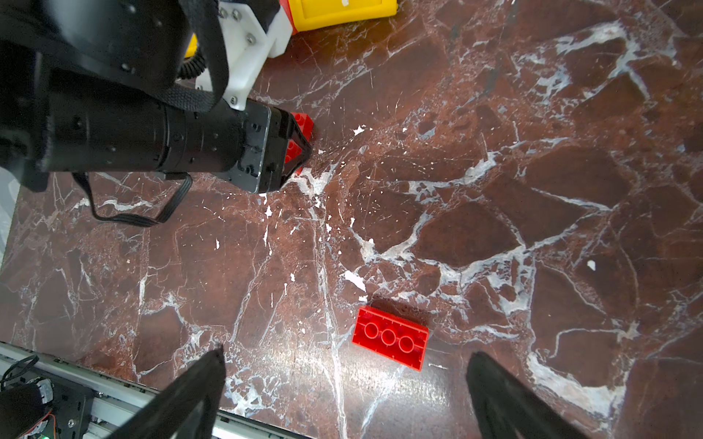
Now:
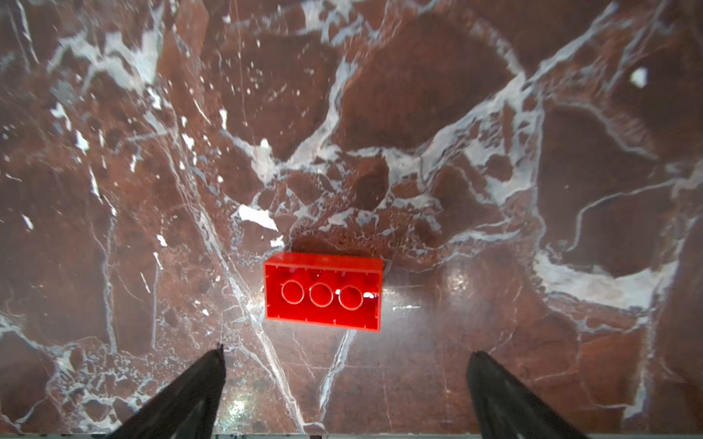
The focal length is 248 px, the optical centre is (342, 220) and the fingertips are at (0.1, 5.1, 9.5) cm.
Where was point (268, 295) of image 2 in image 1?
[356, 328]
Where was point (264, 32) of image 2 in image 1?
[386, 188]
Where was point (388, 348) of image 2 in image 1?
[421, 392]
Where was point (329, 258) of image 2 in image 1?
[396, 317]
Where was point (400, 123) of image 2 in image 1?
[451, 251]
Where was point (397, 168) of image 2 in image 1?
[446, 275]
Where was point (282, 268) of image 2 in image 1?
[369, 313]
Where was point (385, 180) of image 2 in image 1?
[437, 280]
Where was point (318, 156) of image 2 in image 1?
[400, 256]
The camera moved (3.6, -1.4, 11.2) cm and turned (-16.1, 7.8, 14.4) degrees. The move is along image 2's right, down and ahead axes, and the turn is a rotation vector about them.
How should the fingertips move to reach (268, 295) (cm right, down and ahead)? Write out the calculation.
Same point in image 1: (356, 328)
Lens distortion: small
Corrected for the turn = (356, 328) rotated by (16.1, -7.8, -14.4) degrees = (339, 251)
Shift in x = 339 - 268 = 71 px
Pixels from centre = 339 - 342 = -3 px
Depth = (focal length * move right - pixels from centre * move ahead) / shift = (248 * 3.6 - (-3) * 11.2) / 71 = (892.8 - (-33.6)) / 71 = 926.4 / 71 = 13.0 cm
Right of the camera ≈ -3.9 cm
Down from the camera ≈ 3.7 cm
From the fingertips = (right, down, depth) - fingertips = (-3.9, 3.7, 13.0) - (0.1, 5.1, 9.5) = (-4.0, -1.4, 3.5) cm
If I closed now, would that point be between the fingertips? no
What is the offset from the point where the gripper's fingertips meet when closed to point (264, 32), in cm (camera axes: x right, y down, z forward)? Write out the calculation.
Same point in image 1: (386, 188)
Lens distortion: small, but non-square pixels can throw off triangulation
Depth by eye ≈ 13.6 cm
Right of the camera ≈ -4.3 cm
Down from the camera ≈ -9.7 cm
From the fingertips = (right, down, depth) - fingertips = (-4.3, -9.7, 13.6) - (0.1, 5.1, 9.5) = (-4.4, -14.8, 4.1) cm
If I closed now, would that point be between the fingertips? no
